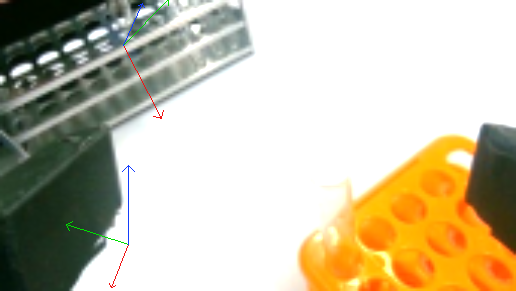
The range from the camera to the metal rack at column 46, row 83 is 0.283 m.
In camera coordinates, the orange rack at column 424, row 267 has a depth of 0.161 m.
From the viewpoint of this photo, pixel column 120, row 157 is 0.314 m away.
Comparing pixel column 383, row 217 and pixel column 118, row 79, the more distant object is pixel column 118, row 79.
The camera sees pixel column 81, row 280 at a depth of 0.244 m.
